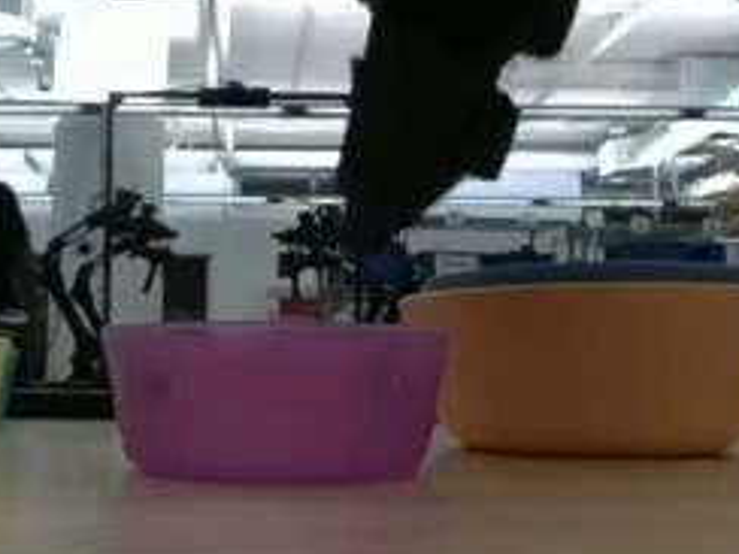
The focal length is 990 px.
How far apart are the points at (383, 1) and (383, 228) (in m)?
0.068
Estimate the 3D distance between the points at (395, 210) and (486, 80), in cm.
5.2
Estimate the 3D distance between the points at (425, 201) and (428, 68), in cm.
5.0
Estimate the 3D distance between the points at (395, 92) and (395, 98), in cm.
0.2
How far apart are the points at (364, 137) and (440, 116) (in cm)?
2.1
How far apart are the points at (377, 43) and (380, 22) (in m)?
0.006
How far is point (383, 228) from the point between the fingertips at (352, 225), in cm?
1.9
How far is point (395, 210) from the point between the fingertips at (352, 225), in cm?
2.4
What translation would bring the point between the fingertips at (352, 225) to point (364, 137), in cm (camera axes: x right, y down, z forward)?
0.1, -2.3, -1.6
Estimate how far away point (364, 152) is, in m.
0.269
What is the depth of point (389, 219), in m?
0.303
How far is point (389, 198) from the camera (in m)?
0.306
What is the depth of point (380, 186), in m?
0.267
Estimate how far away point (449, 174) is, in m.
0.311
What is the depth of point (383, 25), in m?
0.272
